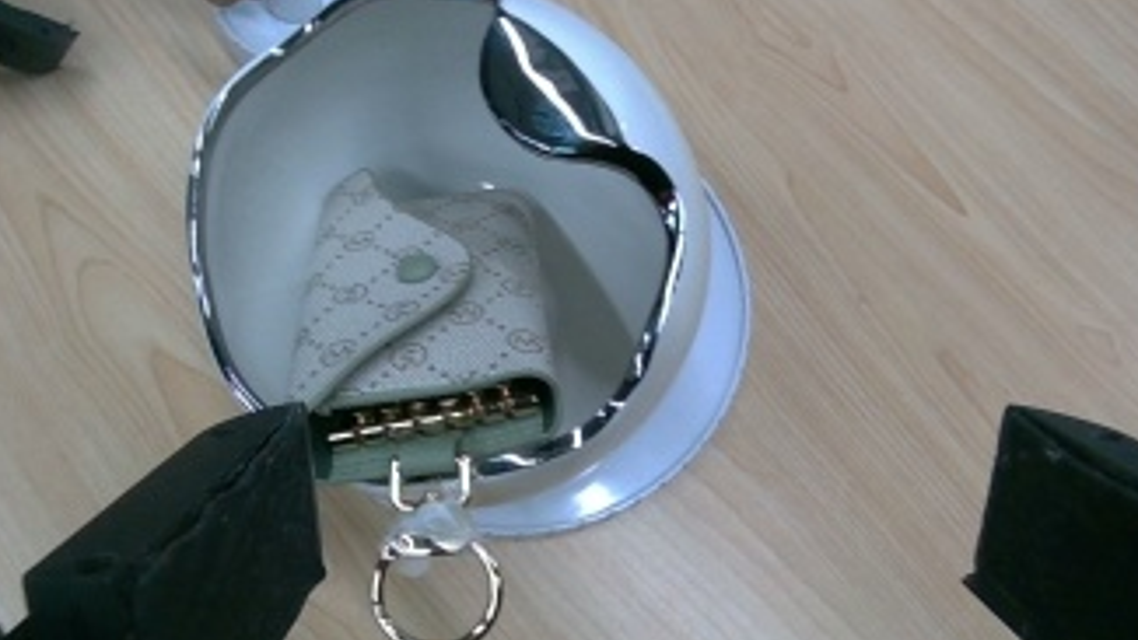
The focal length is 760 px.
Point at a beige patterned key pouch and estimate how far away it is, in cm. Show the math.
Position in the image: (425, 368)
Edge pixels: (297, 331), (545, 311)
Apparent span = √((545 - 297)² + (331 - 311)²) = 249 px
Real span ≈ 6.0 cm
Depth = focal length × real span / apparent span = 760 × 6.0 / 249 = 18.3 cm
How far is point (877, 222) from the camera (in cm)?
30.2
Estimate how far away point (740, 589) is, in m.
0.26
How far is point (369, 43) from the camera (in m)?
0.20
